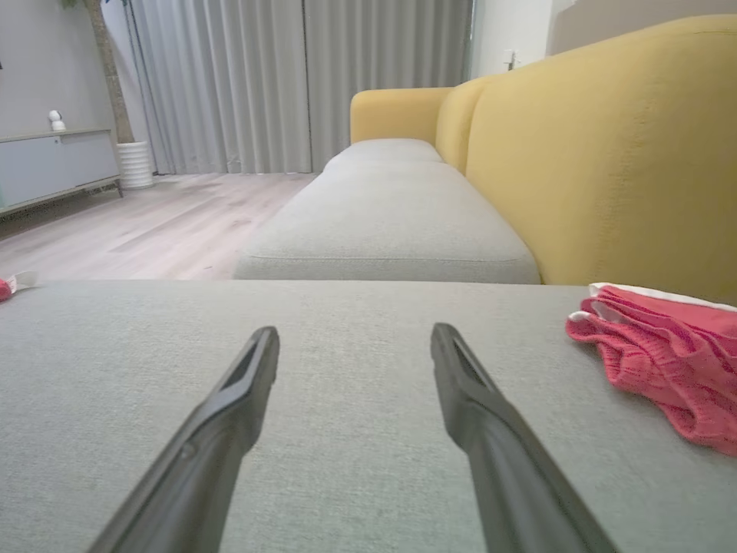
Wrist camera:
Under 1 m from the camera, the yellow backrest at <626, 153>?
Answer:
yes
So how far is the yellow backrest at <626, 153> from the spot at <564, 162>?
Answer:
0.141 m
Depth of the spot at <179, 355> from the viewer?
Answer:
0.300 m
